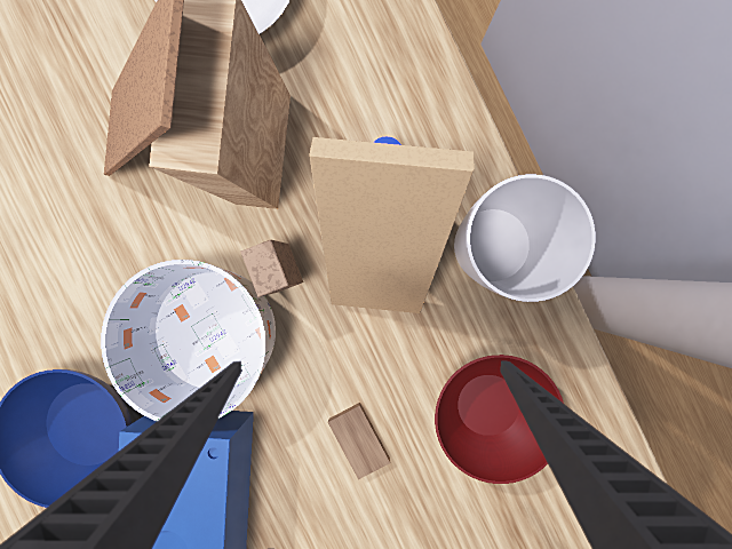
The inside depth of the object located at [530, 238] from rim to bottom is 0.099 m.
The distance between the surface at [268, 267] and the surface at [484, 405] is 0.242 m.
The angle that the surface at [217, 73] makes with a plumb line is 90°.
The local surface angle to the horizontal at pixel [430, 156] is 28°.
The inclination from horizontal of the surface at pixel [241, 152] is 90°.
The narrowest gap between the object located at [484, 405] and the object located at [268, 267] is 0.157 m.
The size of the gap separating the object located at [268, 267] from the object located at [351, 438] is 0.129 m.
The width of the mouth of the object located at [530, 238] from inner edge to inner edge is 0.086 m.
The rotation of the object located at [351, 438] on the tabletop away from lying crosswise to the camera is 62°.
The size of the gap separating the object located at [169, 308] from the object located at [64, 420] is 0.026 m.
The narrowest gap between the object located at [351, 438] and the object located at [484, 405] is 0.059 m.
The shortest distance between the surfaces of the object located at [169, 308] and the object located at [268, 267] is 0.005 m.
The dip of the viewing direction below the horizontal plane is 88°.
